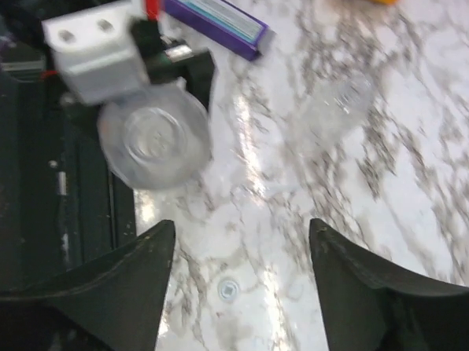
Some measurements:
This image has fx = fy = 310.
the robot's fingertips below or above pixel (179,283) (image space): Above
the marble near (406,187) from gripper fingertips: 0.441 metres
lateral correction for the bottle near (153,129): Left: 0.051 metres
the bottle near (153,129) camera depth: 0.175 metres
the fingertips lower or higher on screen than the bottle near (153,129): Lower
